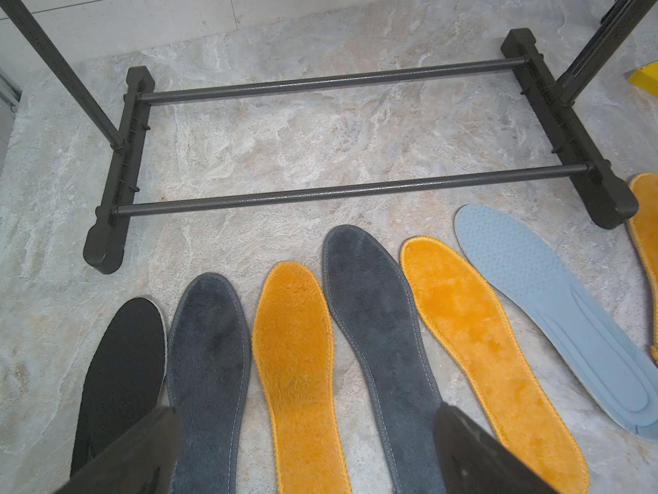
[request] Can you tell how far the spot at pixel 297,306 is from the camera? Spell it out.
[reply] Twenty-eight centimetres.
[request] Can you tell how far the spot at pixel 224,132 is from the camera? Spell it out.
[reply] Thirty-eight centimetres.
[request] Can you tell how far the spot at pixel 75,317 is from the camera? Spell it out.
[reply] Twenty-seven centimetres.
[request] Can you tell how far the spot at pixel 282,225 is from the camera? Spell it out.
[reply] Thirty-two centimetres.
